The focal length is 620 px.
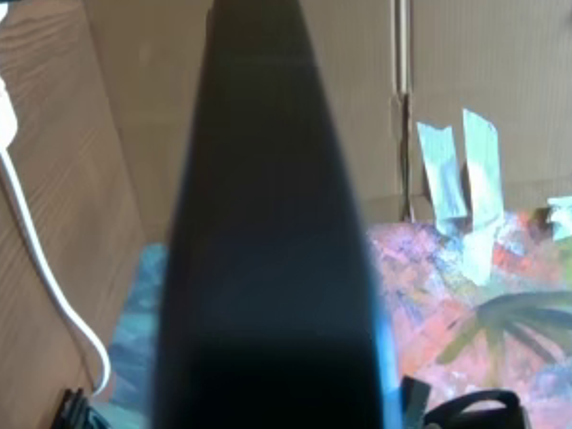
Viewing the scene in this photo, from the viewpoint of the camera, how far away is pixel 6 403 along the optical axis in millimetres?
539

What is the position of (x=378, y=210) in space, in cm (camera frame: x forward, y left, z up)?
(103.0, -15.1, 0.6)

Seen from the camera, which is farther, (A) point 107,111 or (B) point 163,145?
(B) point 163,145

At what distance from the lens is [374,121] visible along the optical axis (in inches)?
37.49

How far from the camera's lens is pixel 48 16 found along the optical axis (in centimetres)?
73.2

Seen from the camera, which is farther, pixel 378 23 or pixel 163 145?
pixel 163 145

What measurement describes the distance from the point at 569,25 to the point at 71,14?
68.6 cm

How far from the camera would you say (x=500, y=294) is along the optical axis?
112.1 centimetres

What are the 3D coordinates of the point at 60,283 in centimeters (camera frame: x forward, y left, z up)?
(68.1, 25.3, -7.7)

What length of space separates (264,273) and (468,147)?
0.97m

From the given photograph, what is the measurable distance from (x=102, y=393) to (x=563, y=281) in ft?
2.65

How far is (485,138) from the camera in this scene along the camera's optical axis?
971mm

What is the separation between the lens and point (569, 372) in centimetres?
121.9

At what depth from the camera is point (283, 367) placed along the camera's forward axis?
45 millimetres

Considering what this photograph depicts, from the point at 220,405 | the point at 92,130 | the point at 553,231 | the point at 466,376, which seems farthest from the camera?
the point at 466,376

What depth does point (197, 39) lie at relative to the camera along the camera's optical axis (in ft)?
2.92

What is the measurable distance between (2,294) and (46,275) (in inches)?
3.17

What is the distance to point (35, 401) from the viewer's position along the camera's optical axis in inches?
23.28

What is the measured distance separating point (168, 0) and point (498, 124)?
522mm

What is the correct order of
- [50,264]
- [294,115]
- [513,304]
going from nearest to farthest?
[294,115], [50,264], [513,304]

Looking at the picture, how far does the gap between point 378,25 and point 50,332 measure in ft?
1.95

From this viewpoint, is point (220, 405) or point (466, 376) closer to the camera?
point (220, 405)

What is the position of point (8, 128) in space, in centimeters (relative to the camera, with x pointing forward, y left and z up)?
(54.7, 24.9, 7.7)
